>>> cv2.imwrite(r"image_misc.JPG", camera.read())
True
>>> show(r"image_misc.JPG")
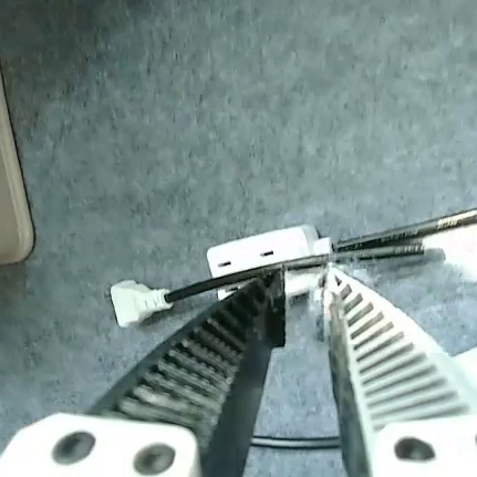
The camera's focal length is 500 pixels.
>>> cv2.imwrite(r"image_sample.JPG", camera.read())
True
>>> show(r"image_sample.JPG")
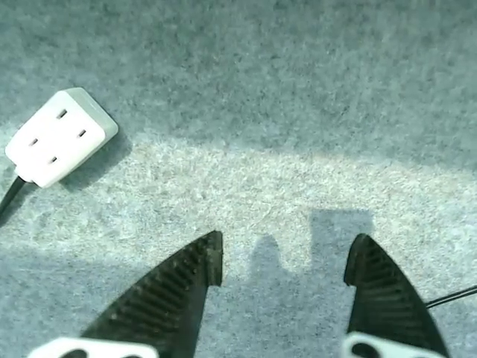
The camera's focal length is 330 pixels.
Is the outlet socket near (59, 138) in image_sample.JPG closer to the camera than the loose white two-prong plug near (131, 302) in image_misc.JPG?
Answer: Yes
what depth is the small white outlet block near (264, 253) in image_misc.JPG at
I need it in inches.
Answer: 8 in
